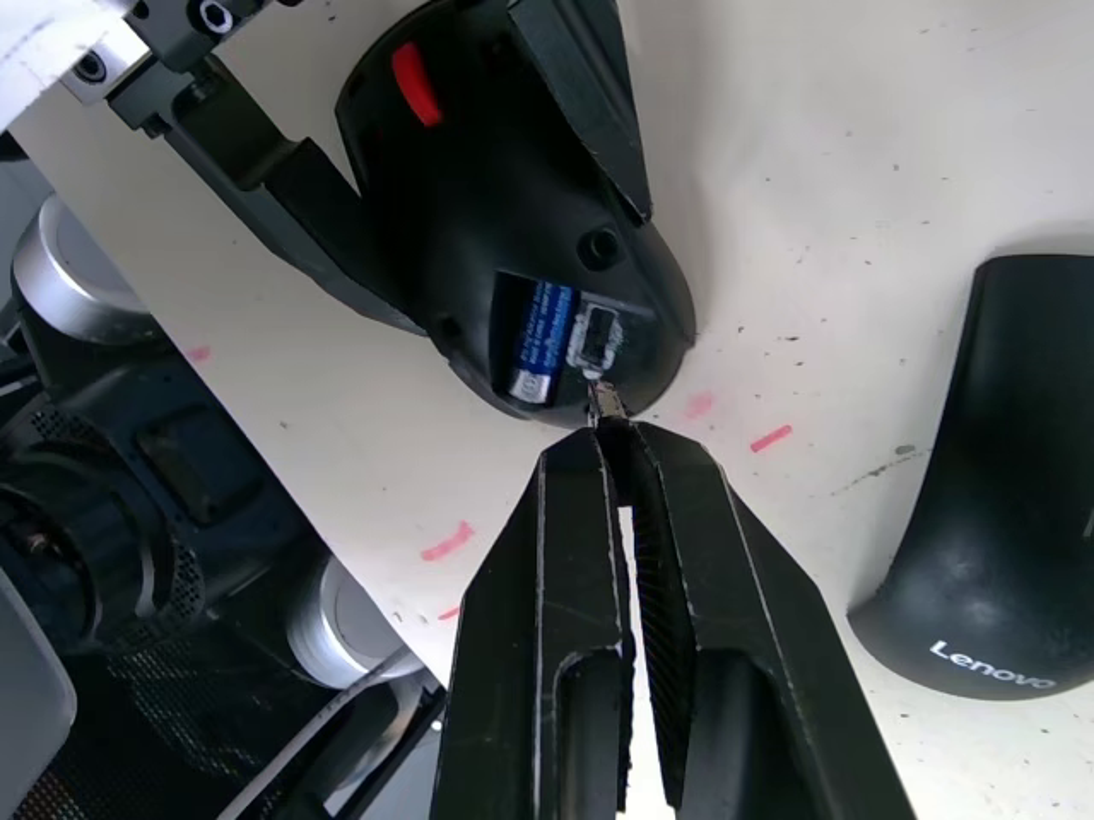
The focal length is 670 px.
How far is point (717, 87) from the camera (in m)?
0.152
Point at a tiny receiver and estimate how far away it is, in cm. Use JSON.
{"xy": [604, 398], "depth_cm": 12.3}
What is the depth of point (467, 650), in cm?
6.2
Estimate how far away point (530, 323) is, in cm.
15.2
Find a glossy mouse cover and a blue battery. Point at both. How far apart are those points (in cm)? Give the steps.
Glossy mouse cover: pixel (994, 497), depth ≈ 13.9 cm
Blue battery: pixel (537, 340), depth ≈ 15.3 cm
Offset in the image plane ≈ 10.2 cm
Depth offset = 15.3 − 13.9 = 1.4 cm
Straight-line distance = √(offset in the image plane² + depth offset²) = √(10.2² + 1.4²) = 10.3 cm
